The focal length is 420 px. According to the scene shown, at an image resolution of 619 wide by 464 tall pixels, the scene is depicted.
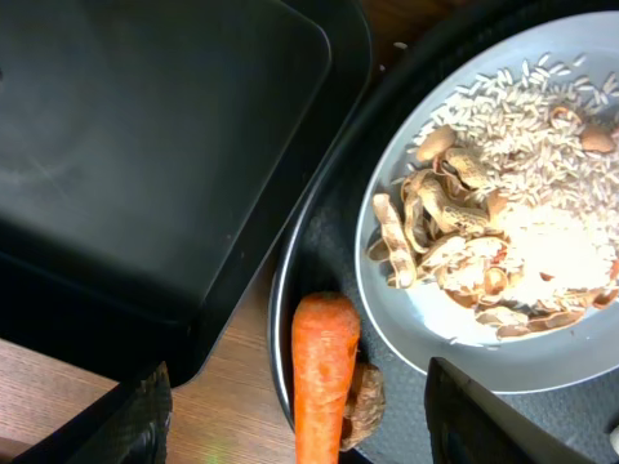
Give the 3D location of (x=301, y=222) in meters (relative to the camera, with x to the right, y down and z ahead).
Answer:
(-0.004, -0.004, 0.187)

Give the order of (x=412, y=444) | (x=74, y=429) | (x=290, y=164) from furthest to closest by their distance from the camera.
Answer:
(x=412, y=444) > (x=290, y=164) > (x=74, y=429)

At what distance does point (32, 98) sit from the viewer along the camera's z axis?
0.180m

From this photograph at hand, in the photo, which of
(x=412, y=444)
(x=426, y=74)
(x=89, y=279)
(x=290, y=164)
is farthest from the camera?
(x=412, y=444)

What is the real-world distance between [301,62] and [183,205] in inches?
3.39

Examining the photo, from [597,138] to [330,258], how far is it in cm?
13.0

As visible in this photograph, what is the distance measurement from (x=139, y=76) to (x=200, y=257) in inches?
3.50

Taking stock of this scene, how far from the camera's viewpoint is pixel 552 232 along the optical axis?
19.2 cm

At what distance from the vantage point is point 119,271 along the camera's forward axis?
0.700ft

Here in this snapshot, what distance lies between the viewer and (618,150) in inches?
7.39

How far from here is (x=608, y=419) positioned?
268 millimetres

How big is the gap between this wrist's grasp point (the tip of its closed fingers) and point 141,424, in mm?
34

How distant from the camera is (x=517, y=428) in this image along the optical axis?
0.208 ft

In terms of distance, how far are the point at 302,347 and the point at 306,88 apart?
11.9 cm

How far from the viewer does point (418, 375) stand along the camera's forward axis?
248 mm

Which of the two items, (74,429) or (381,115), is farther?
(381,115)

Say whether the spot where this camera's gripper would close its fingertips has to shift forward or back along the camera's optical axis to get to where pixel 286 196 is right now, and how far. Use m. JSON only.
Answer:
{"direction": "forward", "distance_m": 0.096}

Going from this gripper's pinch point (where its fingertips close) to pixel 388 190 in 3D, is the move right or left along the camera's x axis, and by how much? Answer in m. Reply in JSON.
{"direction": "right", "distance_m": 0.039}

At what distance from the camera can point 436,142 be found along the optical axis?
18.6 cm

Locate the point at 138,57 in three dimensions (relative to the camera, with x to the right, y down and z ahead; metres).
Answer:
(-0.073, -0.074, 0.176)

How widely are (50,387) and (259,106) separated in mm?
204

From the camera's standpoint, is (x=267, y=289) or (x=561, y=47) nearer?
(x=561, y=47)

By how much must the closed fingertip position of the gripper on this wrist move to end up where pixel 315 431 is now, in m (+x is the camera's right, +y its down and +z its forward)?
(0.006, 0.066, 0.114)

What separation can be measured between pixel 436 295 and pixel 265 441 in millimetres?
146

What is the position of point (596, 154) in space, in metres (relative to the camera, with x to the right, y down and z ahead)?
(0.126, -0.034, 0.184)

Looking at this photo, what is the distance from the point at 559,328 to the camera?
0.231 m

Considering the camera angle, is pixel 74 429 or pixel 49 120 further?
pixel 49 120
